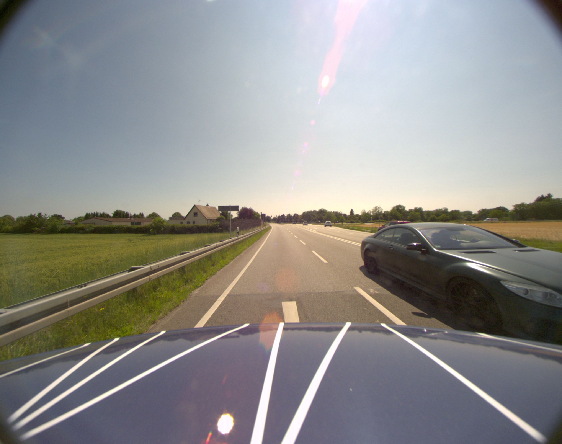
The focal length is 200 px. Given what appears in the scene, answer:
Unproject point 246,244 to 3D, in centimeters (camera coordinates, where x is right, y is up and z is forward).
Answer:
(-255, -143, 1401)

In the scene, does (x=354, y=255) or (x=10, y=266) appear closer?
(x=354, y=255)

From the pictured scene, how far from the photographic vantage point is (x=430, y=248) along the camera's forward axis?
14.8ft

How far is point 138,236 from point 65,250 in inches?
921

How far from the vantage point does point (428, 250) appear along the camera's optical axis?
4.47 metres

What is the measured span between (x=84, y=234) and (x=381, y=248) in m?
64.3

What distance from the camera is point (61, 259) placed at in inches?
544

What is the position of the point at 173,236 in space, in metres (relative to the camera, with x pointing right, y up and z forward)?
(-20.41, -2.37, 37.22)

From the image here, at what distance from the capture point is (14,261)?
1371cm

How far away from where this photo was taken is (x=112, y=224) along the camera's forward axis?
5999 centimetres

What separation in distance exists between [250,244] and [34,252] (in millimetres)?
20559

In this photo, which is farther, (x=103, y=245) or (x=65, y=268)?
(x=103, y=245)

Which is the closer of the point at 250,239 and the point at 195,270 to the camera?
the point at 195,270

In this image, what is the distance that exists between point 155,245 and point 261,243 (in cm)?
1246

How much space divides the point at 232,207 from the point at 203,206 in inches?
2118

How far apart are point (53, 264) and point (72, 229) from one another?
59.3m

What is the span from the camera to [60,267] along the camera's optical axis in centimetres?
991

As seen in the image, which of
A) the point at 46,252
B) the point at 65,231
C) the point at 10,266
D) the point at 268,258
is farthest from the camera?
the point at 65,231

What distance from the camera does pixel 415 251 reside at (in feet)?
14.5

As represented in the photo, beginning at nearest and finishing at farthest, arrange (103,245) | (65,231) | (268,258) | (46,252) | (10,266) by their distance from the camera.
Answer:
(268,258) < (10,266) < (46,252) < (103,245) < (65,231)

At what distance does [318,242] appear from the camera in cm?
1556

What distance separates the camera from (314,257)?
9.06 meters

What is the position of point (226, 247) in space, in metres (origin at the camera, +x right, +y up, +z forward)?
(-2.66, -1.11, 9.42)
